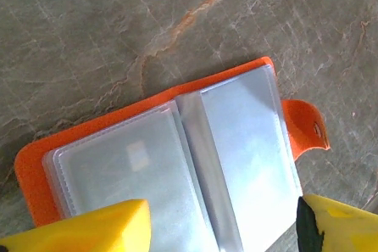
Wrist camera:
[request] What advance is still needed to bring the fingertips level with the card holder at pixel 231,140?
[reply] Roughly 71 millimetres.
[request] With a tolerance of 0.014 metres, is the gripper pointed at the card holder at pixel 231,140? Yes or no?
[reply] no
